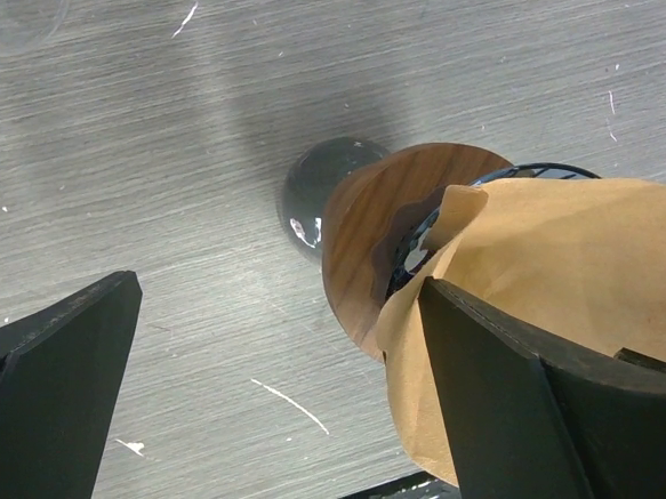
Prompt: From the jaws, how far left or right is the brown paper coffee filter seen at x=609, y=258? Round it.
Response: Right 0.10m.

